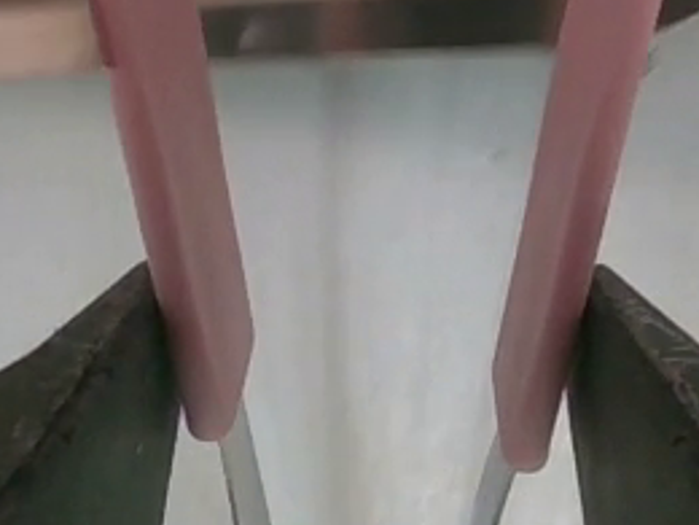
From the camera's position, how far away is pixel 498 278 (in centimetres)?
19.2

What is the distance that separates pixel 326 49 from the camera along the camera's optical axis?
17.5cm

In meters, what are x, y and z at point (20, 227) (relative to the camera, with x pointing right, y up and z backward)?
(-0.057, 0.006, -0.205)

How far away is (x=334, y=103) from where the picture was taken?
18.8cm

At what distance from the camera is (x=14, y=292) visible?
0.208 metres

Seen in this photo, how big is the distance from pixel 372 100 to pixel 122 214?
4.8cm

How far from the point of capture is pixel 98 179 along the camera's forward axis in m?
0.199

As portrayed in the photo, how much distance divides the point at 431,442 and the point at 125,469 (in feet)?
0.339

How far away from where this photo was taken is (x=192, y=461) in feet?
0.697

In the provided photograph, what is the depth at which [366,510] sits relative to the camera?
0.686 feet

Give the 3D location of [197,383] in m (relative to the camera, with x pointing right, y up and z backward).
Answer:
(-0.018, -0.014, -0.138)

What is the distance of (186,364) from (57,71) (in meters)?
0.069

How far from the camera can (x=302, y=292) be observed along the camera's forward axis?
0.199 metres

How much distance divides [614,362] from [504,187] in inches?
3.17

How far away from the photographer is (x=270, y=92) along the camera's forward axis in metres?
0.190

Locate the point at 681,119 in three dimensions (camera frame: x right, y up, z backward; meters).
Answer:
(0.052, 0.023, -0.179)

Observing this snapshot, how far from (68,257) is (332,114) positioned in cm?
5.4

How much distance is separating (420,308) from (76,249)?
0.199 ft
